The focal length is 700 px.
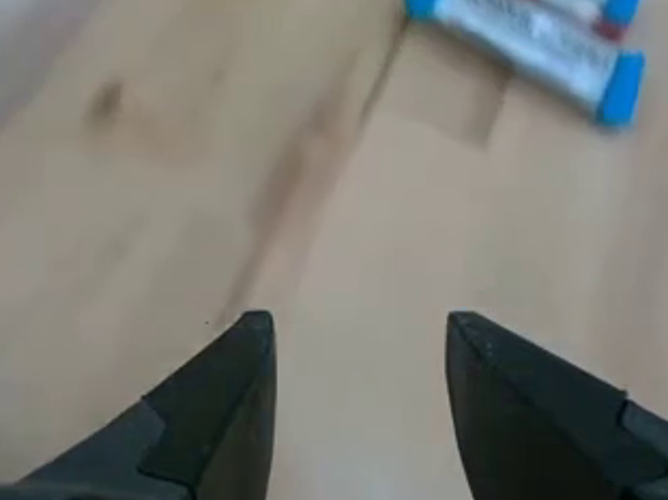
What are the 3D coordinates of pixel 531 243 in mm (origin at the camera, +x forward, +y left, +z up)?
(239, -67, 2)

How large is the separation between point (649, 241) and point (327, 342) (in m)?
0.12

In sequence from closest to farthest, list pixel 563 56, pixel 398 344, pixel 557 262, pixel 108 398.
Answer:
pixel 108 398 → pixel 398 344 → pixel 557 262 → pixel 563 56

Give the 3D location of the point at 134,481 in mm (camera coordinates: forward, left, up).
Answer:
(58, 17, -19)

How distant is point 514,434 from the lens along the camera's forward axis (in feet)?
0.27

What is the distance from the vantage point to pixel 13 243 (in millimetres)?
209

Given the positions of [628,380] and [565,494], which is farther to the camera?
[628,380]

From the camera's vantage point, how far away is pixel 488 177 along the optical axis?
246 mm

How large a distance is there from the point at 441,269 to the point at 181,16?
0.13 metres

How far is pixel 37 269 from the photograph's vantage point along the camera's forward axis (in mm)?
207

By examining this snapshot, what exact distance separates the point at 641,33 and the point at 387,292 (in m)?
0.16

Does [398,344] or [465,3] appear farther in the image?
[465,3]

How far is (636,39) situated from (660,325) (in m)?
0.12

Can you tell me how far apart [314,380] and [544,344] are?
0.07 meters

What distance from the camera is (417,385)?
214 millimetres

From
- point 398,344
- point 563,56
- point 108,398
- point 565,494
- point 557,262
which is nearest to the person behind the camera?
point 565,494

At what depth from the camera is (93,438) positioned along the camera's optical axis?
6.6 cm

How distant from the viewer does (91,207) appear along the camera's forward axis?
218 millimetres

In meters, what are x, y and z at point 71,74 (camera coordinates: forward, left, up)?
(0.235, 0.091, 0.061)

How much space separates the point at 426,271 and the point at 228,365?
0.493 feet

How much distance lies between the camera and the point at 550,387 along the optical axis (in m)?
0.08

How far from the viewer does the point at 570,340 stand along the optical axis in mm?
228

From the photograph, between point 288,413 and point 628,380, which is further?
point 628,380
